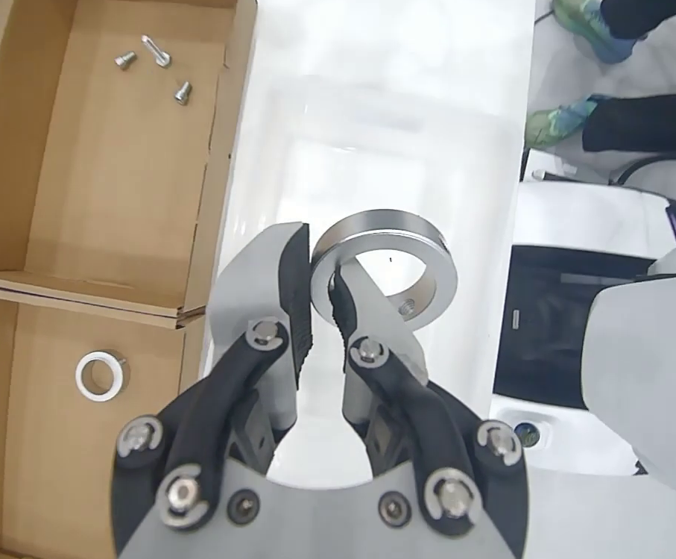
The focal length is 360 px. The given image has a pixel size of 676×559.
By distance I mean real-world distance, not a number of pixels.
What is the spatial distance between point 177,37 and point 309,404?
39.8 cm

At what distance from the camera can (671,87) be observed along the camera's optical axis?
3.475 feet

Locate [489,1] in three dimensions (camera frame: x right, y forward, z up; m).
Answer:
(0.160, 0.353, 0.290)

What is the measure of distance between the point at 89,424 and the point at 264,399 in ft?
1.235

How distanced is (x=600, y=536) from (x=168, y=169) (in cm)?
150.1

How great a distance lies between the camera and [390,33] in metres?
0.350

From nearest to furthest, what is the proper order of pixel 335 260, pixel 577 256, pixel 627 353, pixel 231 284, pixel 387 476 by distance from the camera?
pixel 387 476 < pixel 231 284 < pixel 335 260 < pixel 627 353 < pixel 577 256

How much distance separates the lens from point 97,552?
35.4 centimetres

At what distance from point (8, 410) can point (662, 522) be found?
1.675 m

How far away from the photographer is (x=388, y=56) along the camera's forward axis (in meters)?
0.351

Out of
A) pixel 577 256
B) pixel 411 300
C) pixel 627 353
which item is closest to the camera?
pixel 411 300

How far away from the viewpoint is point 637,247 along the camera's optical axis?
2.298 feet

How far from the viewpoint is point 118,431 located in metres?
0.352

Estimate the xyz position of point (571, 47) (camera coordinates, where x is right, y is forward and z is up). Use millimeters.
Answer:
(715, 1038, 706)

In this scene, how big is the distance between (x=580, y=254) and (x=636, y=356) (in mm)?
433

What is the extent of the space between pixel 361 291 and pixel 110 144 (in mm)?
365

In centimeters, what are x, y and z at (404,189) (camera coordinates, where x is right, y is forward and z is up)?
(6.6, 35.5, 8.9)

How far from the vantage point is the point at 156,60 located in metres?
0.341

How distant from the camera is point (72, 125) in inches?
13.49

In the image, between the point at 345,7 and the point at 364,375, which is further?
the point at 345,7

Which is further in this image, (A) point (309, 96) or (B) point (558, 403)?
(B) point (558, 403)

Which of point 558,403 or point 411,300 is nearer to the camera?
point 411,300

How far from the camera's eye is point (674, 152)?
2.577ft
